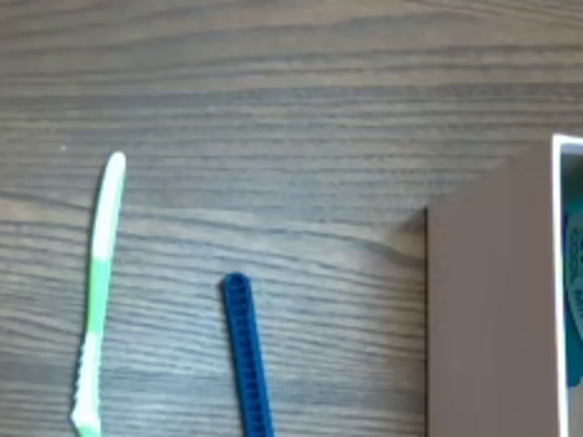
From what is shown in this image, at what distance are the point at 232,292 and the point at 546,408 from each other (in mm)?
135

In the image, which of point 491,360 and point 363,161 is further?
point 363,161

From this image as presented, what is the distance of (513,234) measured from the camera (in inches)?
12.43

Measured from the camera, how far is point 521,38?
1.424 feet

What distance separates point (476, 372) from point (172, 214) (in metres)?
0.142

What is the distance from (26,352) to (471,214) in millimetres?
192

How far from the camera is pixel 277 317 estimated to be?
0.360 metres

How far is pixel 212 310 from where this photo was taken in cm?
35.2

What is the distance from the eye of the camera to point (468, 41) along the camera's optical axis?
1.392ft

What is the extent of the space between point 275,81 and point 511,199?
127 millimetres

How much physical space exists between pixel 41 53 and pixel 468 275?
0.209 m

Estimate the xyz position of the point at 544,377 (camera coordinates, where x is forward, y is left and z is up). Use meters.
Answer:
(0.285, -0.084, -0.054)

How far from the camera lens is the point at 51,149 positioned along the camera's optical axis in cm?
34.9

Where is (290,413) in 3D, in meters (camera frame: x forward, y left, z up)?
(0.351, 0.001, -0.083)

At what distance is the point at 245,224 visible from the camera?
366 mm

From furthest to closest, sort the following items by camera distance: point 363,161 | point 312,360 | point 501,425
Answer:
point 363,161 > point 312,360 > point 501,425

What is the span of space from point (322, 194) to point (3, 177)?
5.63 inches

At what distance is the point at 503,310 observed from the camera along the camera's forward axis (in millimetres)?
315

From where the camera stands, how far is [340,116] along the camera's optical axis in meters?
0.393

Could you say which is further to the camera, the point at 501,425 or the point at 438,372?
the point at 438,372

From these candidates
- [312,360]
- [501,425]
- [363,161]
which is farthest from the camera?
[363,161]

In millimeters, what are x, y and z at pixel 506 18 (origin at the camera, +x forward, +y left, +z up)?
(434, -109, 103)

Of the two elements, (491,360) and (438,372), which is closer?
(491,360)
